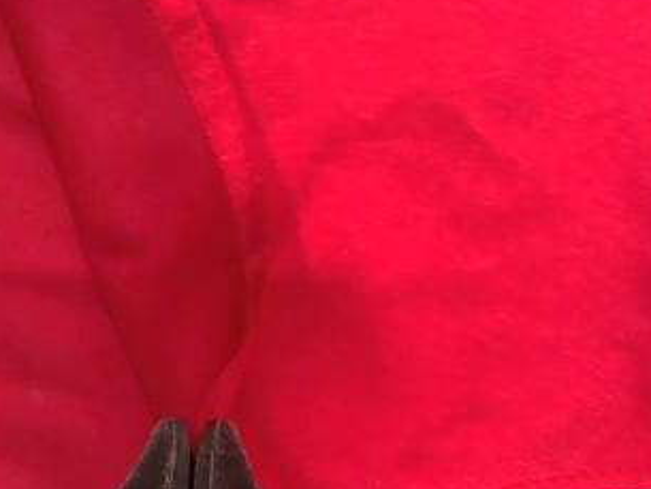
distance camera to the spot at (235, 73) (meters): 0.182
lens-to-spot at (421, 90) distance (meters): 0.188
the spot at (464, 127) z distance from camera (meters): 0.190
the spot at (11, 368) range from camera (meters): 0.180
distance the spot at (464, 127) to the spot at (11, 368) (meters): 0.113
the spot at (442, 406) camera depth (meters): 0.195
